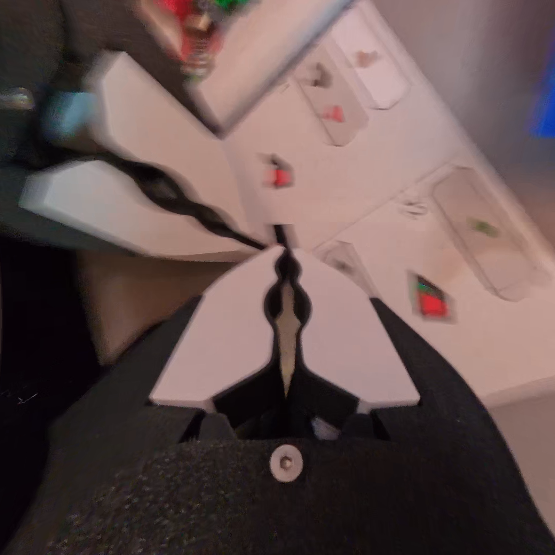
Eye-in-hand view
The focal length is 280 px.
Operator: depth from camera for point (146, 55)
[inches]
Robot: 3.8 inches
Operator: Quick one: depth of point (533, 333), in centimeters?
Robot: 9.8 centimeters
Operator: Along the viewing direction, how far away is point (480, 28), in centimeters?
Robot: 10.1 centimeters
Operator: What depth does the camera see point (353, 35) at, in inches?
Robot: 5.0 inches
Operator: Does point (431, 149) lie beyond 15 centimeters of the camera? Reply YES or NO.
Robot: NO
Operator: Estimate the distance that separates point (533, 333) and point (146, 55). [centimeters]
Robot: 16.8 centimeters
